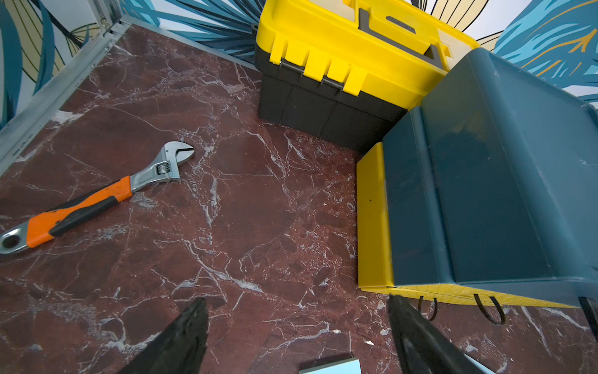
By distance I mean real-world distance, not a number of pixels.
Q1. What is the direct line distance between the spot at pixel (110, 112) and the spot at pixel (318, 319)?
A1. I get 399 mm.

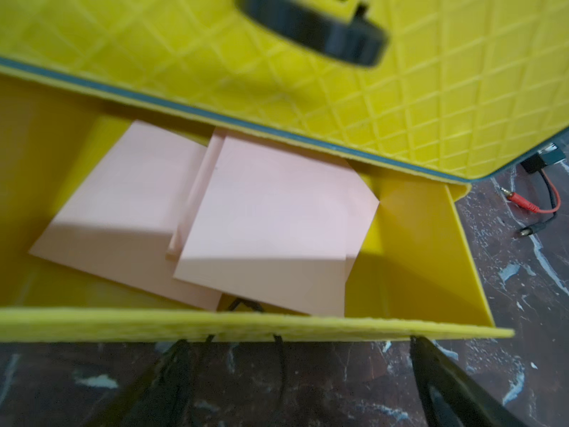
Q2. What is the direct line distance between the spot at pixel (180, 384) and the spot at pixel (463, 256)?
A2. I get 122 mm.

